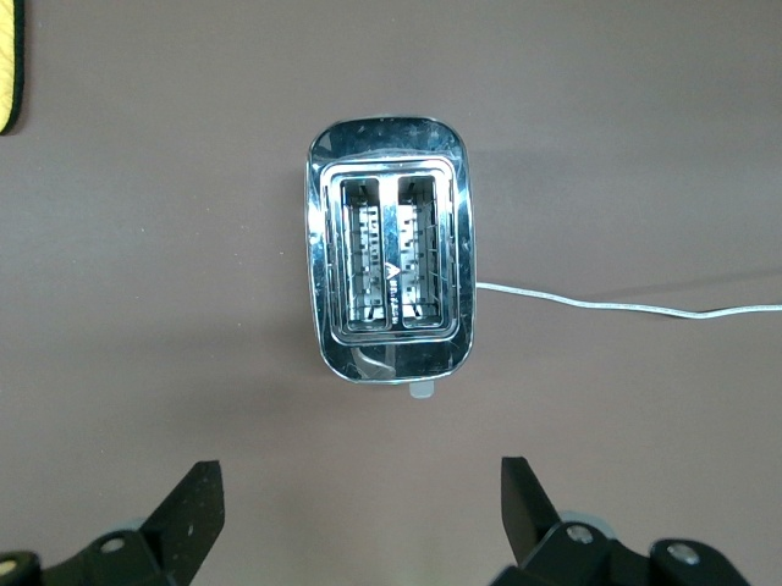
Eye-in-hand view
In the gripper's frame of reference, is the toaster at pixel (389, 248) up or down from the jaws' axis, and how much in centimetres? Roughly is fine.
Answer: Shift 7 centimetres up to line up.
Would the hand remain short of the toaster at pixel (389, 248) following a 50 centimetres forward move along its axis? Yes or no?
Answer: no
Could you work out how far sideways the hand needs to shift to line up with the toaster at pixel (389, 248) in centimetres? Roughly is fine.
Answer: I'd say 1 centimetre right.
